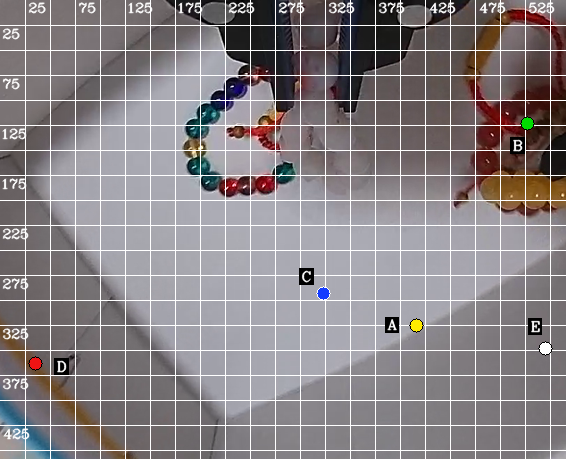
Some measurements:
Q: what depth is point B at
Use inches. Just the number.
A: 7.5
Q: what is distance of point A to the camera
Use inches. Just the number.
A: 9.7
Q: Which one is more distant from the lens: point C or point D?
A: point C
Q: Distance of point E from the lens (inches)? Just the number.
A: 7.0
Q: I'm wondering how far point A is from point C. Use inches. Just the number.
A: 2.4
